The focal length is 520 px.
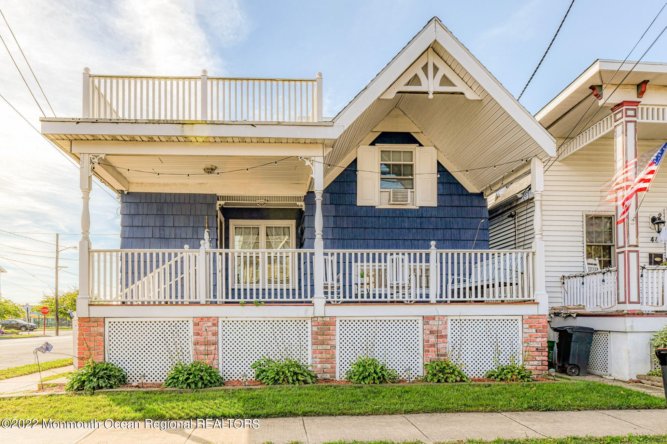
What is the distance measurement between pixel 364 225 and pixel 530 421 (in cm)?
588

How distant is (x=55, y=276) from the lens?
109ft

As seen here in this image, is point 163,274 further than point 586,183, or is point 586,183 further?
point 586,183

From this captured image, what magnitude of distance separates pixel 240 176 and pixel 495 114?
5.51 m

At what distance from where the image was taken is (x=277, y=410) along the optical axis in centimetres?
664

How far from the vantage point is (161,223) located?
38.4 ft

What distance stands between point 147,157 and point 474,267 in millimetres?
7070

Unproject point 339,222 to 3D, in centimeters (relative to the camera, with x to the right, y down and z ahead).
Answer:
(13, 1, 1143)

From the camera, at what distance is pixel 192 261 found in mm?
9039

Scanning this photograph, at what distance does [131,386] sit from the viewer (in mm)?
8461

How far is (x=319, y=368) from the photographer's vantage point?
347 inches

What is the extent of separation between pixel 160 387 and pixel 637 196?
8.89 metres

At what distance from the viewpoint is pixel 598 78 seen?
952 cm

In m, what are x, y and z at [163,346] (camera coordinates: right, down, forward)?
(-2.87, 2.10, 8.80)

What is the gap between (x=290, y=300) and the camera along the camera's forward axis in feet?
28.9

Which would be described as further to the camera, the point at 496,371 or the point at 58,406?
the point at 496,371

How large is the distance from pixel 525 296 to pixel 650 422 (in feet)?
10.3

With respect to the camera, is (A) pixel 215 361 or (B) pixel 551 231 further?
(B) pixel 551 231

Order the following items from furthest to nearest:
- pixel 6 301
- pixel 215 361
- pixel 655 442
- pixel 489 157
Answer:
pixel 6 301, pixel 489 157, pixel 215 361, pixel 655 442

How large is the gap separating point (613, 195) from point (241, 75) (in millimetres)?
7155

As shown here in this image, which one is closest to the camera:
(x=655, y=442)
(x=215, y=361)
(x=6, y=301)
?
(x=655, y=442)

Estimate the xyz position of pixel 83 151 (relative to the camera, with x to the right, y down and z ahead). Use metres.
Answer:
(-4.29, -1.22, 8.93)

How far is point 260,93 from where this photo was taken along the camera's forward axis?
360 inches
